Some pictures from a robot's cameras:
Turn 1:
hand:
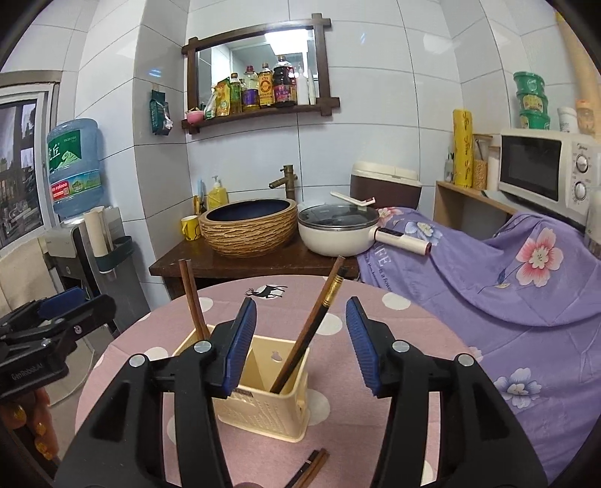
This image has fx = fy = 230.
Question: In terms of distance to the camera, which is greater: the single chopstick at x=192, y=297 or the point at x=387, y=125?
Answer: point at x=387, y=125

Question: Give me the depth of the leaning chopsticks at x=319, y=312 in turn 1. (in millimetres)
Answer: 217

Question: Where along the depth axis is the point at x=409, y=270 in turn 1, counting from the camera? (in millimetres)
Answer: 644

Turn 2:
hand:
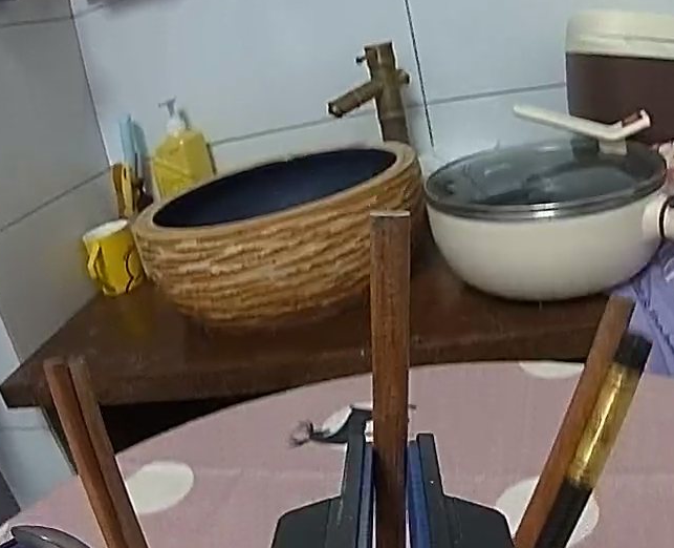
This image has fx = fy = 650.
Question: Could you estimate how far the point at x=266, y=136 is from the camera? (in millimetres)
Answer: 1097

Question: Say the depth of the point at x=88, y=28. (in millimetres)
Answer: 1072

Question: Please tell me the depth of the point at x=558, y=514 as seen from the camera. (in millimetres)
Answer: 155

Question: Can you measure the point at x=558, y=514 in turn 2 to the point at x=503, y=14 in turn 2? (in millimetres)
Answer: 952

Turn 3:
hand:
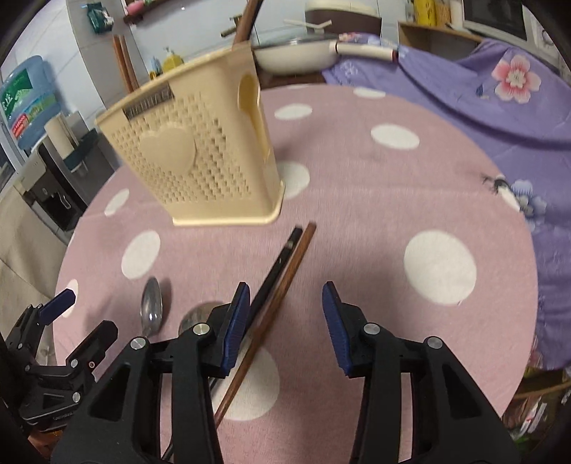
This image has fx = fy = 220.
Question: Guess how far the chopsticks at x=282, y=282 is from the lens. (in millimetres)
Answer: 167

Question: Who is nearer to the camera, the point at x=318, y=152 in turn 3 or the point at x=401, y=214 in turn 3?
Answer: point at x=401, y=214 in turn 3

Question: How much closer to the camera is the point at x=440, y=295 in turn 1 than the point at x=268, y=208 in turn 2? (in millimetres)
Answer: 426

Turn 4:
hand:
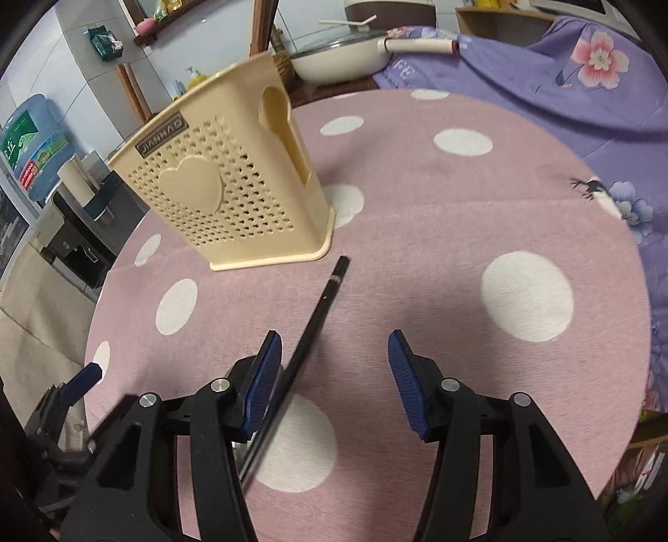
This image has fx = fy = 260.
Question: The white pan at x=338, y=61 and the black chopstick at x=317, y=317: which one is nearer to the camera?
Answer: black chopstick

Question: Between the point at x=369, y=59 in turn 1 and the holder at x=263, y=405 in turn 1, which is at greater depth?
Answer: point at x=369, y=59 in turn 1

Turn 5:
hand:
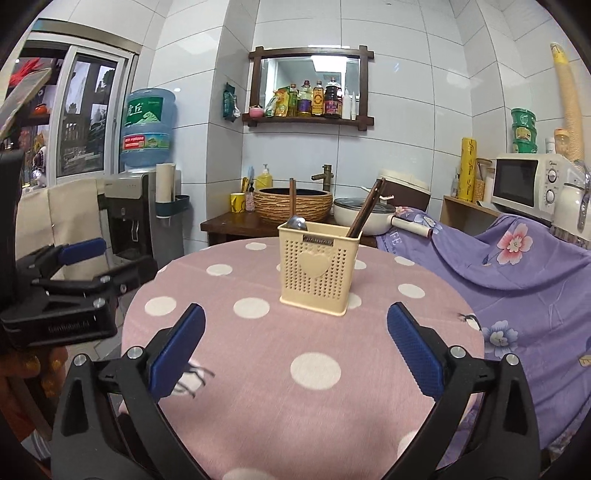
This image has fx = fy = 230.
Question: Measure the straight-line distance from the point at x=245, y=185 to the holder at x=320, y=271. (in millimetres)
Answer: 1072

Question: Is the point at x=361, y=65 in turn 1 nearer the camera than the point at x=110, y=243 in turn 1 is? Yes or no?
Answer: no

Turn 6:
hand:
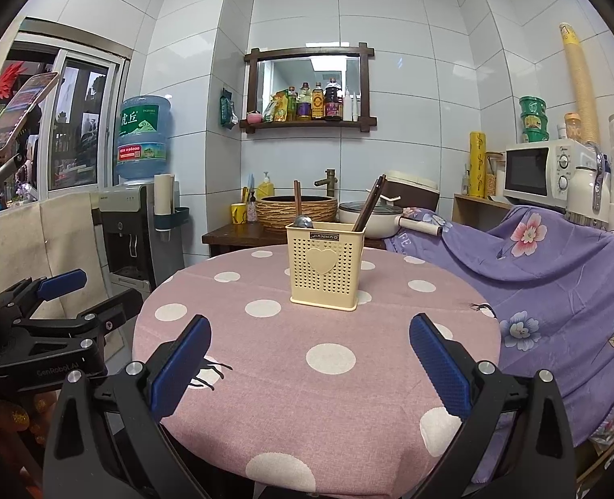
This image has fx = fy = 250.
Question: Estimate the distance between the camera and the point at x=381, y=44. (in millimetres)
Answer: 1071

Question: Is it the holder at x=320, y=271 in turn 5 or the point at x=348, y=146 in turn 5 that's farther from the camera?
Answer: point at x=348, y=146 in turn 5

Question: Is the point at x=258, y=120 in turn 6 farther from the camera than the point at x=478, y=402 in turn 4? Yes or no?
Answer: yes

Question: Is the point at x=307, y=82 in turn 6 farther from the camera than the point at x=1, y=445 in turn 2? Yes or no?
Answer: yes

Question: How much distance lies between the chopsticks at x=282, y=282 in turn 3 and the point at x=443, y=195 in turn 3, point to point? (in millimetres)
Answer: 189

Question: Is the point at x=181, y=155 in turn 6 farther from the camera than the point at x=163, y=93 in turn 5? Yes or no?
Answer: yes

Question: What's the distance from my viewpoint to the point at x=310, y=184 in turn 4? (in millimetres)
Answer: 189

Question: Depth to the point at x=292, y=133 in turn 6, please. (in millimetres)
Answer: 1323

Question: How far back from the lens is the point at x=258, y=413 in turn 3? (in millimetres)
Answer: 112

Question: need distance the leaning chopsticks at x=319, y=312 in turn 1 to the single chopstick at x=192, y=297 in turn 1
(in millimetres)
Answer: 151

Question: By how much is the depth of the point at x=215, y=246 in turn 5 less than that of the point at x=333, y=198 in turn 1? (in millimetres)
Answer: 378

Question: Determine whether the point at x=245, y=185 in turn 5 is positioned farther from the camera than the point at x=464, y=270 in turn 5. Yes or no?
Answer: yes

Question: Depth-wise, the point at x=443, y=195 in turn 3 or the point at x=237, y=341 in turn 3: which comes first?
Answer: point at x=237, y=341 in turn 3

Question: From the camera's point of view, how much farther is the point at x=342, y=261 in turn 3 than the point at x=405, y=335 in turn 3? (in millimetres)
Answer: 48

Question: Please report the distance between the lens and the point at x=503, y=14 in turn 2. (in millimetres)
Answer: 950

